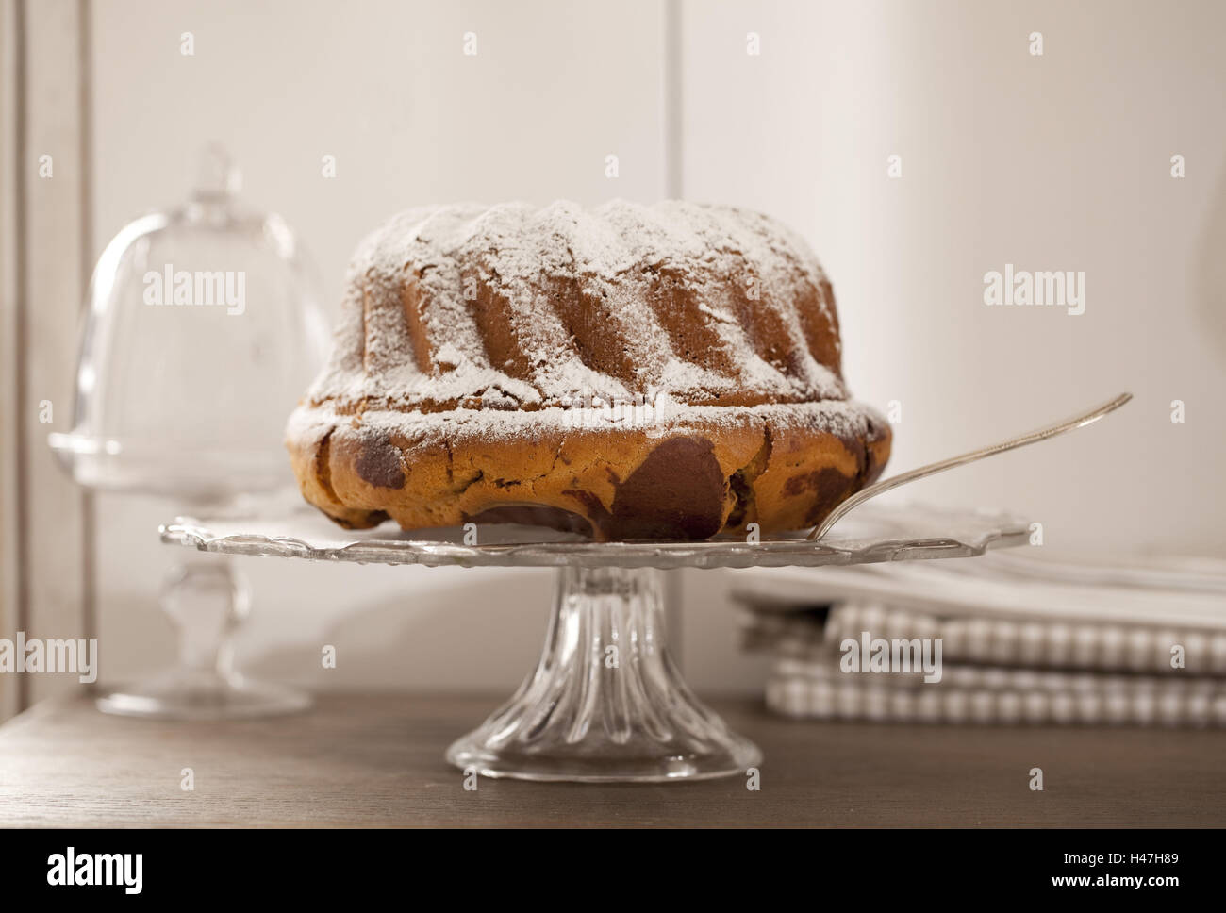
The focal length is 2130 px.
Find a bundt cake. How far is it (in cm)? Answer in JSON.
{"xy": [583, 377], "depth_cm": 77.9}
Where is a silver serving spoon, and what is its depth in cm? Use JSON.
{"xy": [967, 459], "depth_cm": 77.8}
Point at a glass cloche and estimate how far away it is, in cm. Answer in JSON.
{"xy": [197, 407], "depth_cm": 100.2}
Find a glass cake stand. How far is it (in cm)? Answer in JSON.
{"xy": [608, 626], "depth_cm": 84.7}
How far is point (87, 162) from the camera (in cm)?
111.8
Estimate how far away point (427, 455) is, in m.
0.772
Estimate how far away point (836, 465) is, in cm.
80.2
